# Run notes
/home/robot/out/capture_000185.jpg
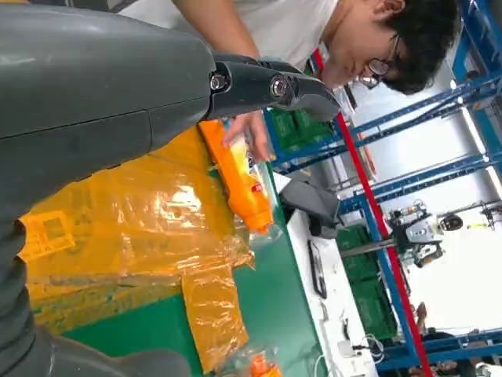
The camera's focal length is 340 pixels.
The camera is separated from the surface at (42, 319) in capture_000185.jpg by 26.3 centimetres.
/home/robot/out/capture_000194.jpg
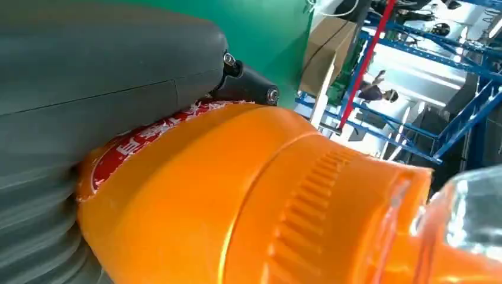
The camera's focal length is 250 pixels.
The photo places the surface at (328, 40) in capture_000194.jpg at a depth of 77.4 centimetres.
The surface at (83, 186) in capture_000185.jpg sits 33.0 centimetres from the camera.
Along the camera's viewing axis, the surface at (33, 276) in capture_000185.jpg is 26.3 centimetres out.
